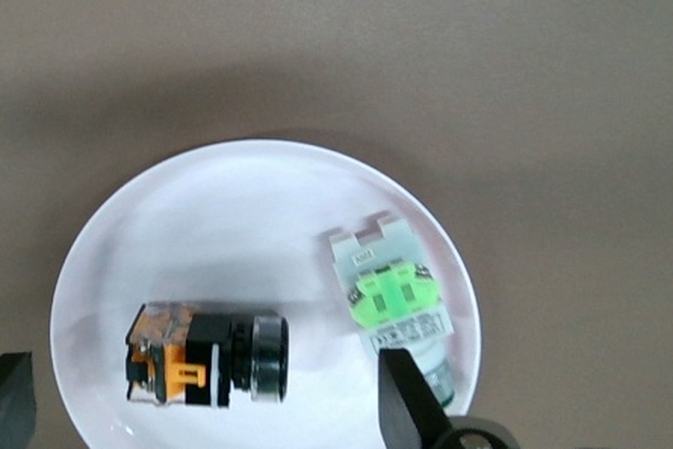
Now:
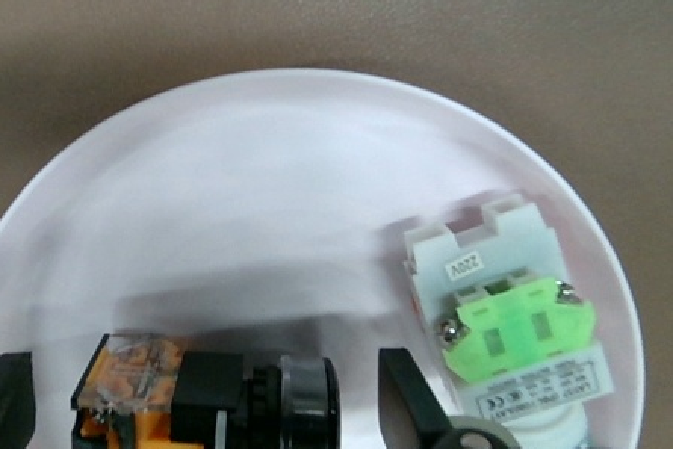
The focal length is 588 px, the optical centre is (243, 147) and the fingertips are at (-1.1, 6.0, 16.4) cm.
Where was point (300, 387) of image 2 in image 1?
[264, 334]
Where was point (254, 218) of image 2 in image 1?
[236, 228]
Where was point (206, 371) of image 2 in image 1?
[207, 324]
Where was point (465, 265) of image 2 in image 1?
[363, 256]
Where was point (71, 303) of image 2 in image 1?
[122, 284]
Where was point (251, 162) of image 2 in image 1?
[234, 195]
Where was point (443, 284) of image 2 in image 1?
[351, 268]
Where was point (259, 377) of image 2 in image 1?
[240, 328]
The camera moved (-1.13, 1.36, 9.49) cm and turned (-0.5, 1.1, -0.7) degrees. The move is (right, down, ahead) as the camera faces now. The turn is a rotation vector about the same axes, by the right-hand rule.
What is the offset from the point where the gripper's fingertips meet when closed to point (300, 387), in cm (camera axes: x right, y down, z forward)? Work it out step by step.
In image 1: (264, 334)
Lens distortion: small
Without the rotation = (264, 334) rotated by (0.5, -1.1, 0.7) degrees = (250, 328)
Parallax in y = 328 − 387 = -59 px
Pixels from centre = 328 − 147 = 181 px
Depth = (focal length × move down − pixels from centre × move ahead) ÷ parallax = (588 × 1.36 − 181 × 9.49) ÷ (-59) = (799.68 − 1717.69) ÷ (-59) = -918.01 ÷ (-59) = 15.6 cm
Right of the camera = (x − centre x) × depth ÷ focal length = (300 − 243) × 15.6 ÷ 588 = 1.5 cm
Down from the camera = (y − centre y) × depth ÷ focal length = (387 − 147) × 15.6 ÷ 588 = 6.4 cm
Offset = (right, down, depth) − fingertips = (1.5, 6.4, 15.6) − (-1.1, 6.0, 16.4) = (2.6, 0.4, -0.8) cm
Between the fingers? maybe
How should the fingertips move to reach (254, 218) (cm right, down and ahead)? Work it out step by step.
In image 1: (236, 228)
Lens distortion: small
Without the rotation = (236, 228) rotated by (0.5, -1.1, 0.7) degrees = (224, 223)
Parallax in x = 224 − 254 = -30 px
Pixels from centre = 224 − 243 = -19 px
Depth = (focal length × move right − pixels from centre × move ahead) ÷ parallax = (588 × (-1.13) − (-19) × 9.49) ÷ (-30) = (-664.44 − (-180.31)) ÷ (-30) = -484.13 ÷ (-30) = 16.1 cm
Right of the camera = (x − centre x) × depth ÷ focal length = (254 − 243) × 16.1 ÷ 588 = 0.3 cm
Down from the camera = (y − centre y) × depth ÷ focal length = (218 − 147) × 16.1 ÷ 588 = 1.9 cm
Offset = (right, down, depth) − fingertips = (0.3, 1.9, 16.1) − (-1.1, 6.0, 16.4) = (1.4, -4.1, -0.3) cm
Between the fingers? no
